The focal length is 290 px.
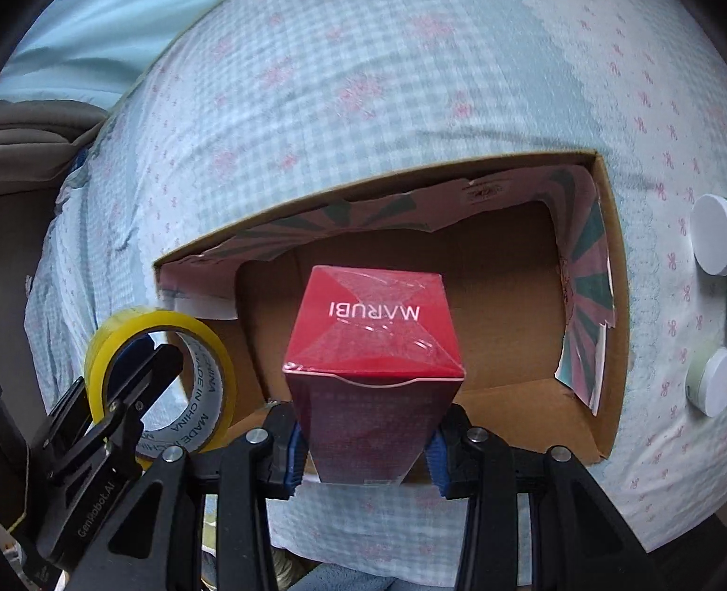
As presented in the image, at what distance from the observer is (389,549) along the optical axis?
26.0 centimetres

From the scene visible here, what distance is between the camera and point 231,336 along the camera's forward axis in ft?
0.837

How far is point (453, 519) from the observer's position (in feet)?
0.749

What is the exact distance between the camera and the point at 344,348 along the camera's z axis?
0.231ft

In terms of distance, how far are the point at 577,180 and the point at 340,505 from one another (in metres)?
0.375

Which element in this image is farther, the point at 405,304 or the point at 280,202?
the point at 280,202

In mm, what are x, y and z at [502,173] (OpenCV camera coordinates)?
(62, -56, 111)

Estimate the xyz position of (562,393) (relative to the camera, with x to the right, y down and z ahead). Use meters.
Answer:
(0.137, 0.066, 0.157)

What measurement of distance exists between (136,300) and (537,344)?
1.801ft

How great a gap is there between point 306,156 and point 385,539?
1.404ft

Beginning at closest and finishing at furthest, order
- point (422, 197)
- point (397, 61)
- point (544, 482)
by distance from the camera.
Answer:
1. point (544, 482)
2. point (422, 197)
3. point (397, 61)

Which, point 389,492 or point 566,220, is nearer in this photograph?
point 566,220

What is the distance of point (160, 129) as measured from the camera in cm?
30.8

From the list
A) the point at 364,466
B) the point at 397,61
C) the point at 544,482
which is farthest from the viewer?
the point at 397,61

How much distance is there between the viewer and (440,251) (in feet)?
0.663

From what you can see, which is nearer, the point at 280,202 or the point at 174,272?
the point at 174,272

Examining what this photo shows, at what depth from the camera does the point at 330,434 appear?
84mm

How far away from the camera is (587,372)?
0.125 m

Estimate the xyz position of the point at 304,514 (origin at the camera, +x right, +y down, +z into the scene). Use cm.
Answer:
(-8.1, 29.5, 30.3)

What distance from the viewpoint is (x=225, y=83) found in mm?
254

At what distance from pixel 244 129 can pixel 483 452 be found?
1.080 feet

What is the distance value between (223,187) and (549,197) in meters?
0.301

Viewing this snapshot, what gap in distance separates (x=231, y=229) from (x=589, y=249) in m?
0.199
